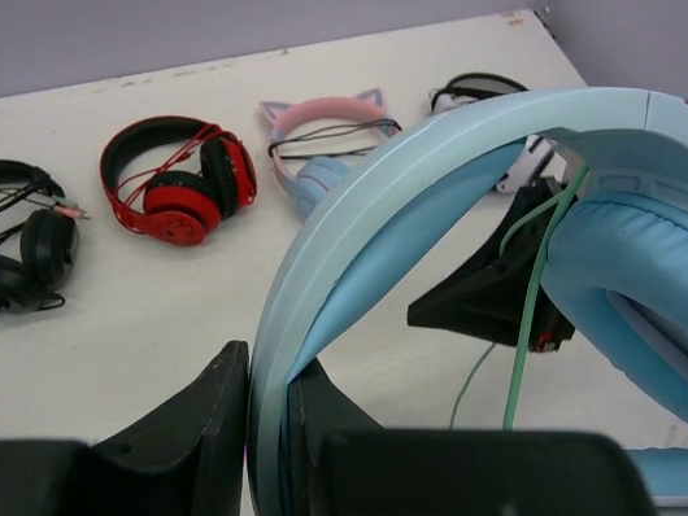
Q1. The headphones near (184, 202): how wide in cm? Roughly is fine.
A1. 17 centimeters.

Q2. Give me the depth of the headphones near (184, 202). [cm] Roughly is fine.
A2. 53 centimeters.

